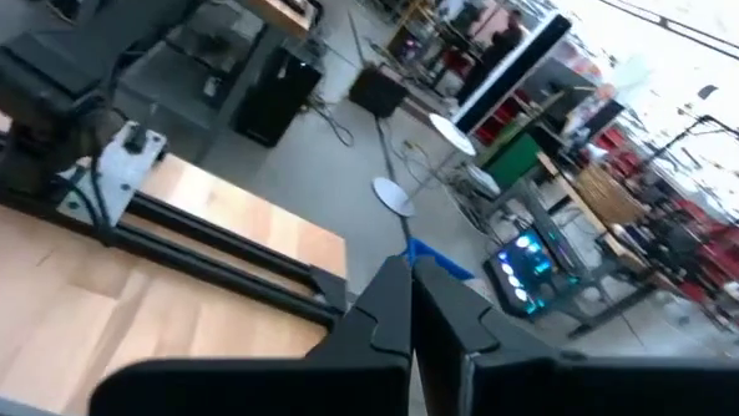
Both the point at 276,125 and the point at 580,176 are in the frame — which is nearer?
the point at 276,125

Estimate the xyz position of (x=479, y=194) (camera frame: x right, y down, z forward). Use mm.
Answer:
(1277, -152, 4739)

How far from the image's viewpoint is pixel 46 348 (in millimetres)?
321

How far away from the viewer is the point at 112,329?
14.32 inches

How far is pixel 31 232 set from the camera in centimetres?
37.4

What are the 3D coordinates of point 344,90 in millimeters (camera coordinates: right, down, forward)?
(-247, -1154, 3968)

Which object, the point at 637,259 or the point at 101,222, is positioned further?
the point at 637,259

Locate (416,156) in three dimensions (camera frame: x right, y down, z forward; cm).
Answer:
(49.9, -54.7, 429.8)

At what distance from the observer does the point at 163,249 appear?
0.438m

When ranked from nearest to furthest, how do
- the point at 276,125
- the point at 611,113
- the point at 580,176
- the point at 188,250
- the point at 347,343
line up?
the point at 347,343 < the point at 188,250 < the point at 276,125 < the point at 580,176 < the point at 611,113

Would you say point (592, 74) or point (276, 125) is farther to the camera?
point (592, 74)

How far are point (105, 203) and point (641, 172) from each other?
4.740m

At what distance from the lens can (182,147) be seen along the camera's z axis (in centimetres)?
178.3

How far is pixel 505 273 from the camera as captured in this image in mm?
3416

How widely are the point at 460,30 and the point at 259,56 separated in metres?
4.077

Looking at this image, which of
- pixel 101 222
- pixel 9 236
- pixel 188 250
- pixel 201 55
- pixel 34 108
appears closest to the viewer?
pixel 34 108

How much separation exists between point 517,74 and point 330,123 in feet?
5.016

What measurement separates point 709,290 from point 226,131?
391.8 cm

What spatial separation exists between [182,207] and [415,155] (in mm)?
3901

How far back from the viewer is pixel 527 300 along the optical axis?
3.227 meters

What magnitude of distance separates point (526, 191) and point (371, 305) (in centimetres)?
452.7

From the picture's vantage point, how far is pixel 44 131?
33.0 cm

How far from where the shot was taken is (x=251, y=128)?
2.296 metres
